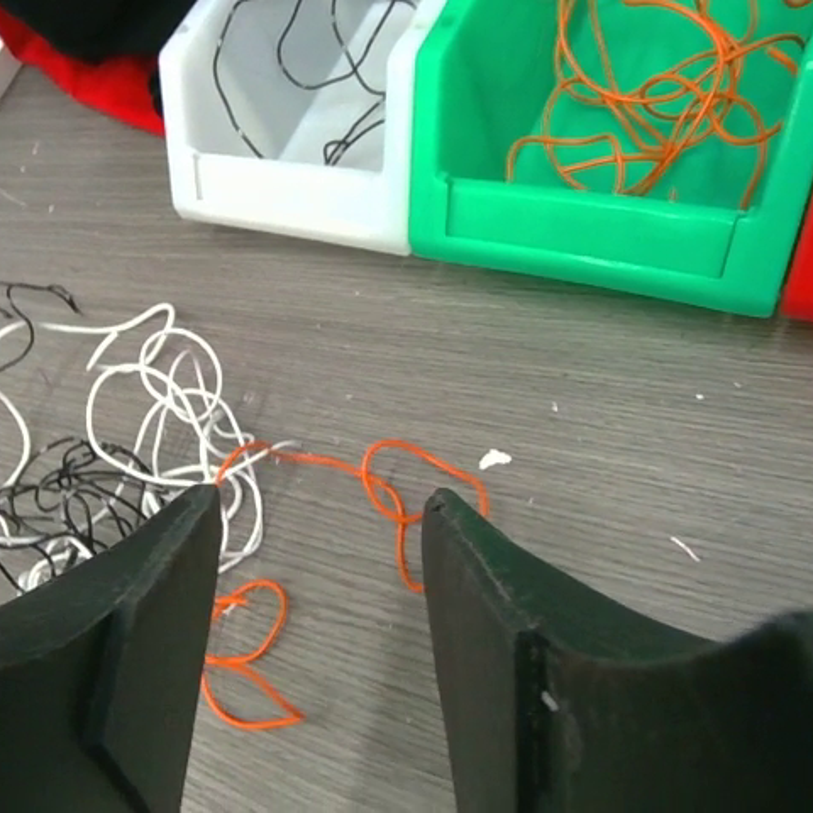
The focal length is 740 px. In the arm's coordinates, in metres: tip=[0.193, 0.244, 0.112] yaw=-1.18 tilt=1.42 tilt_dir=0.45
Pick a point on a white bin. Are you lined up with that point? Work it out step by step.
White bin: pixel (297, 190)
Where the gripper would land, going straight down: (445, 626)
Gap right in the picture ≈ -0.033 m
Gap up in the picture ≈ 0.163 m
Picture right, in the arm's axes = (cos(yaw), sin(yaw)) = (cos(-1.18), sin(-1.18)) = (0.381, -0.925)
Picture up, in the arm's axes = (-sin(yaw), cos(yaw)) = (0.925, 0.381)
Move = gap right × picture right + gap up × picture up = -0.033 × (0.381, -0.925) + 0.163 × (0.925, 0.381) = (0.138, 0.093) m
Target = tip + move = (0.193, 0.244) + (0.138, 0.093) = (0.331, 0.337) m
Length of the move = √(0.138² + 0.093²) = 0.166 m
Lined up (within 0.02 m)? 0.166 ≥ 0.02, so no
